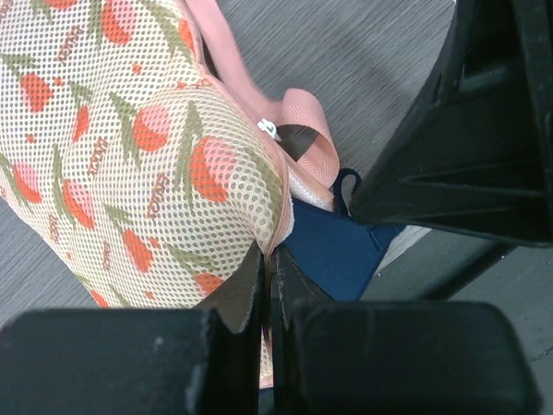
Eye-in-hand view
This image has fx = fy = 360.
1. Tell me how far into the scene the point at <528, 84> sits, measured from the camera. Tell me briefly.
Approximately 0.080 meters.
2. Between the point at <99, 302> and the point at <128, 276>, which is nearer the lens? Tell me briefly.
The point at <128, 276>.
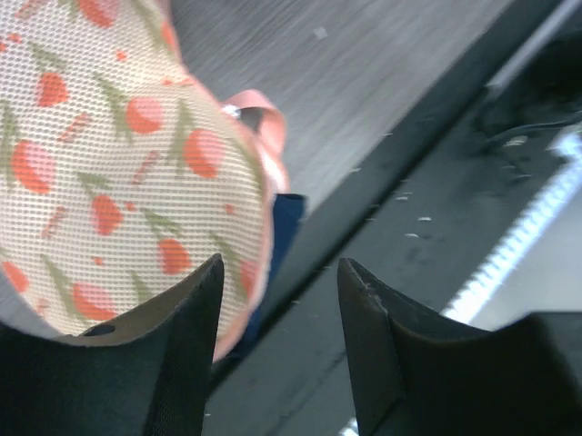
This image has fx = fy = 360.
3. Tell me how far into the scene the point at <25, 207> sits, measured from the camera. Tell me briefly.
Approximately 0.197 meters.
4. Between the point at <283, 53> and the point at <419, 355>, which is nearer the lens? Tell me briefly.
The point at <419, 355>.
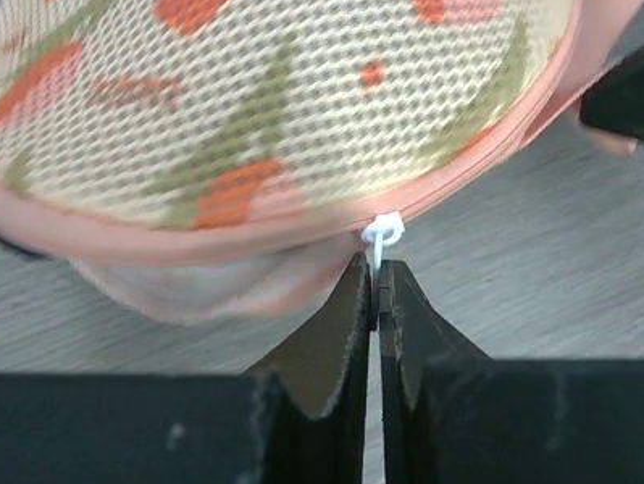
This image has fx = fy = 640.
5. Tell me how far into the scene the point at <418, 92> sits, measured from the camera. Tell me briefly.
Approximately 0.136 meters.
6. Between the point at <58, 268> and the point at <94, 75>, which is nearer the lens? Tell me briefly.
The point at <94, 75>.
